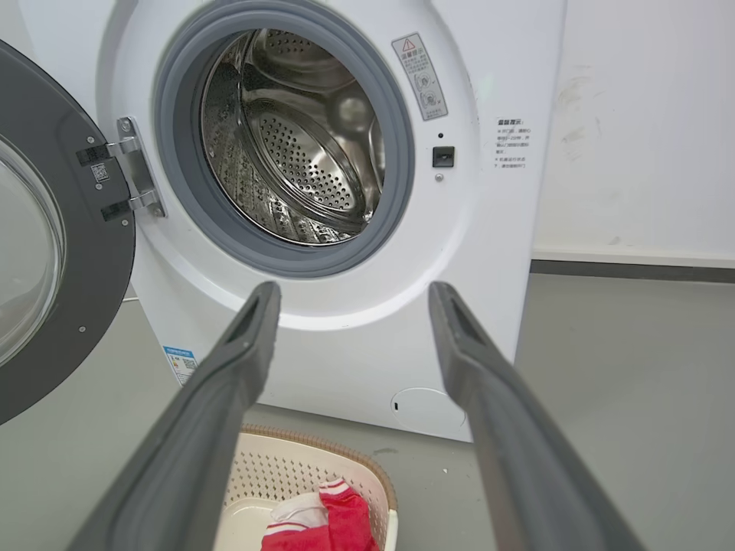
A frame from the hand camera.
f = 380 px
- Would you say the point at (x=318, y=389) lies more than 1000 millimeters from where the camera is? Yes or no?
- no
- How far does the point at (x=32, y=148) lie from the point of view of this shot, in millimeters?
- 389 millimeters
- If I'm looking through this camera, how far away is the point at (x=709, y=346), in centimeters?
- 79.4 centimeters
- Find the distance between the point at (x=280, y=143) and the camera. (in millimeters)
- 833 millimeters
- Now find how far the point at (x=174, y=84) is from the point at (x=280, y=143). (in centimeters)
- 40.0 centimeters
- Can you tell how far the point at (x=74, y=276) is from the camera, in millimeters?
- 451 millimeters
